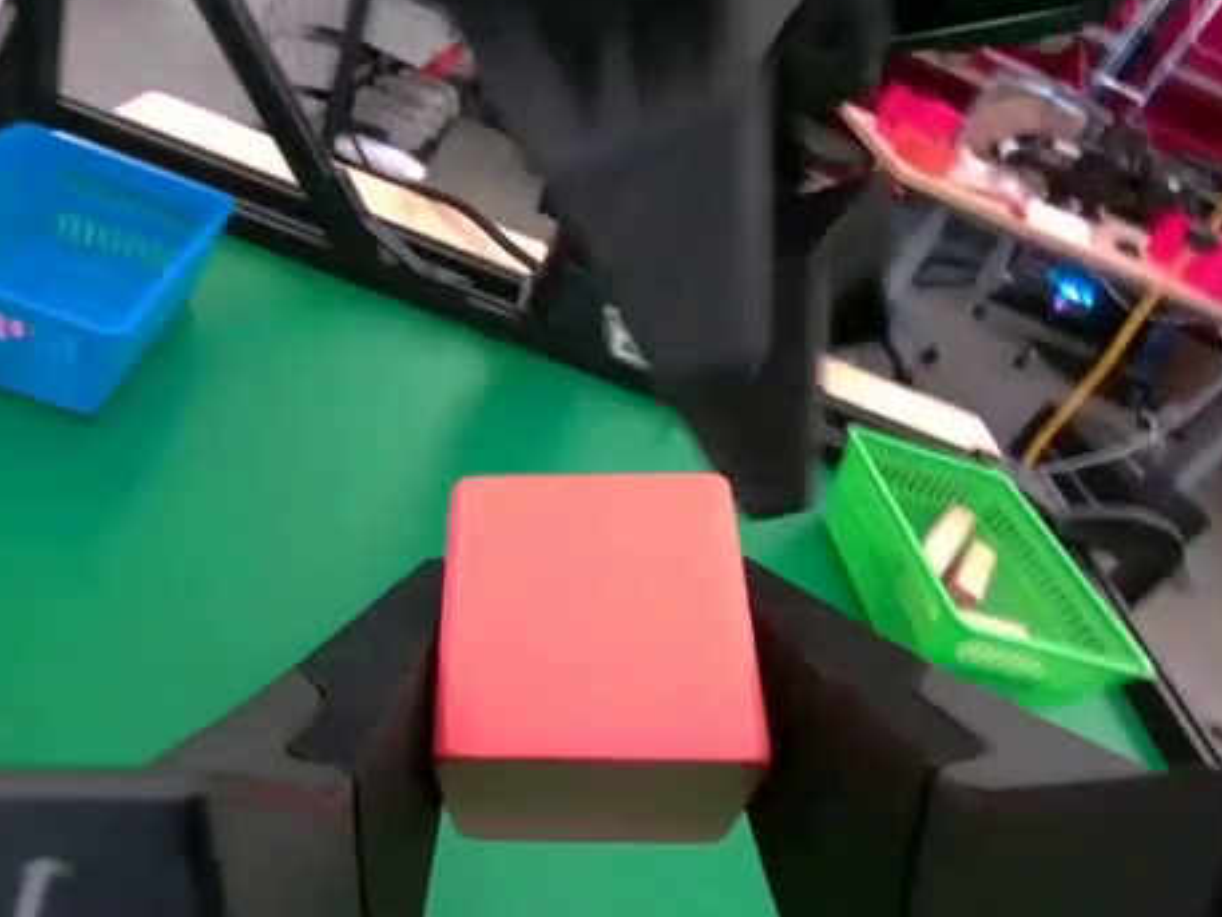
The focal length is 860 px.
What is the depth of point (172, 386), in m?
0.400
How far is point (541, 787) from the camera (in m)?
0.084
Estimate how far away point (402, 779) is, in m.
0.071
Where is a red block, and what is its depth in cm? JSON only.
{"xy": [597, 624], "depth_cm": 8.6}
